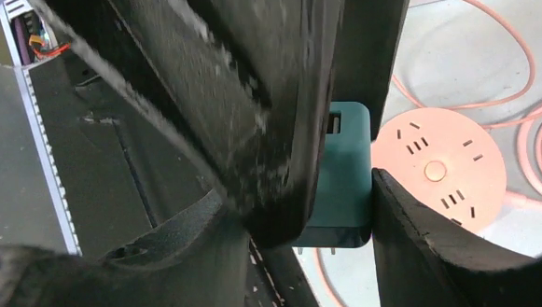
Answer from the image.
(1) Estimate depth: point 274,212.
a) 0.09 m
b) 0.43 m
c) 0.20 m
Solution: a
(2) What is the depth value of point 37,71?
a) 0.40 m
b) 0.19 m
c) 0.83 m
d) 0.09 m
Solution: a
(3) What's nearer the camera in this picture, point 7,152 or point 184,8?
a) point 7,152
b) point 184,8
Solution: b
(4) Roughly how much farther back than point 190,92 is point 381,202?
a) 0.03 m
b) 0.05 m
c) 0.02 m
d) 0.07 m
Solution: a
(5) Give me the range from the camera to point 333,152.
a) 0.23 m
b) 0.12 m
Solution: b
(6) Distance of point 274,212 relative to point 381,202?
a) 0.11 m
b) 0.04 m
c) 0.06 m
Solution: b
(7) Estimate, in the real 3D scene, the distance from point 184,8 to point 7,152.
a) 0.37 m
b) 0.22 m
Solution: a
